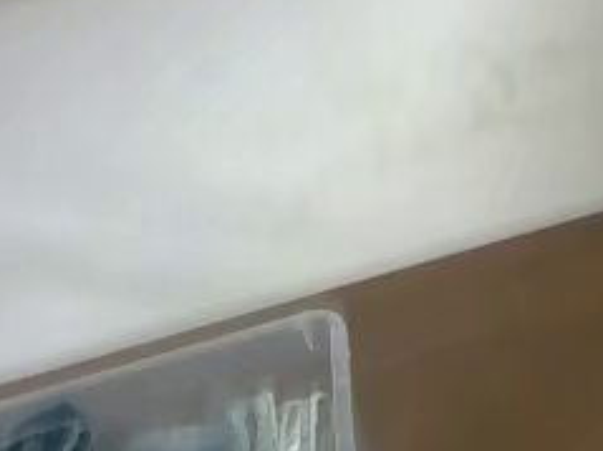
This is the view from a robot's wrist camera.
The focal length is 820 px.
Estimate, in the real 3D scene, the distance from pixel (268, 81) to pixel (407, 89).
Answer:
12.8 cm
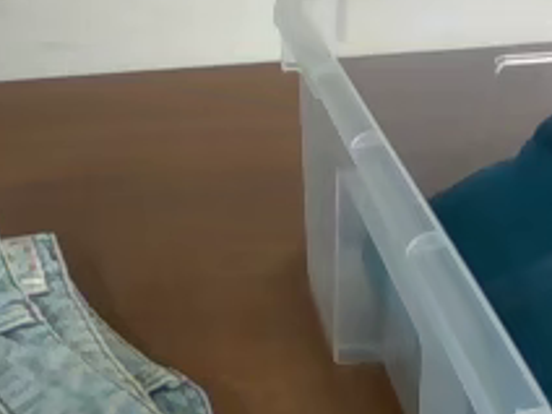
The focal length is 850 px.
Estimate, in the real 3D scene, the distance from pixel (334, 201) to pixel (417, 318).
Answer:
13.9 cm
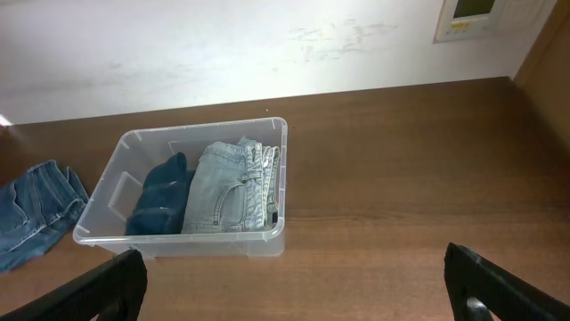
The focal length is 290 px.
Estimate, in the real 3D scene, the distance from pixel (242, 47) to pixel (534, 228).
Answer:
75.6 cm
